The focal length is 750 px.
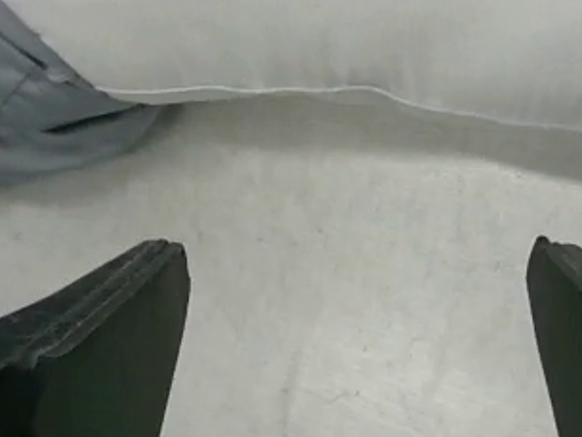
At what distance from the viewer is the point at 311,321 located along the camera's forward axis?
0.460 metres

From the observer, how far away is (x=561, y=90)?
27.4 cm

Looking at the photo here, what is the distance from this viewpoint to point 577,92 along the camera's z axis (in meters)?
0.272

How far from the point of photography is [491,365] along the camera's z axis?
409mm

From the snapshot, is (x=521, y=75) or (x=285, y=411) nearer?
(x=521, y=75)

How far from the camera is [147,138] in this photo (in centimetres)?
51.9

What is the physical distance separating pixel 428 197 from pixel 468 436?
0.435 ft

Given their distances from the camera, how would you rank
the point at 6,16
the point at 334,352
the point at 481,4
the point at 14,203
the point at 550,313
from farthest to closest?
the point at 14,203 → the point at 334,352 → the point at 6,16 → the point at 481,4 → the point at 550,313

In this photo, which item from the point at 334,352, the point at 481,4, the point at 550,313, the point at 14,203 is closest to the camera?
the point at 550,313

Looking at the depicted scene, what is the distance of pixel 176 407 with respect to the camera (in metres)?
0.505

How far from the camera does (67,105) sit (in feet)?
1.370

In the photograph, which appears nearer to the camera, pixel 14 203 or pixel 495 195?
pixel 495 195

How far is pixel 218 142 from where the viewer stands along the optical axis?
19.44 inches

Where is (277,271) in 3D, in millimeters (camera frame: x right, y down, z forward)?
(-7, 32, 472)

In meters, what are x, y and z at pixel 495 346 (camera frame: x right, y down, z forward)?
(0.112, 0.069, 0.408)

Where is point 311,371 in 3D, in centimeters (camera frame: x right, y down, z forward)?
(1.3, 9.1, 46.0)

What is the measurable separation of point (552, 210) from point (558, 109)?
0.123m

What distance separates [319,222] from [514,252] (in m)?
0.119

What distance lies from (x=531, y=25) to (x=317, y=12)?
0.087 m

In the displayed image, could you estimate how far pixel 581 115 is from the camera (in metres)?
0.281

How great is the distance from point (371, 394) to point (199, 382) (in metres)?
0.118

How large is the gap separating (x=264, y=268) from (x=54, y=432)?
15.09 inches
